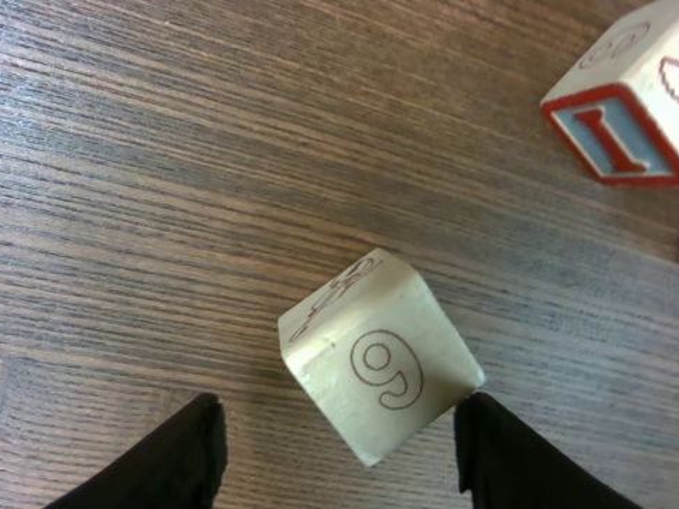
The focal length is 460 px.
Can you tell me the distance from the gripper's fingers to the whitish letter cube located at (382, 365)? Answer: 1.8 centimeters from the fingertips.
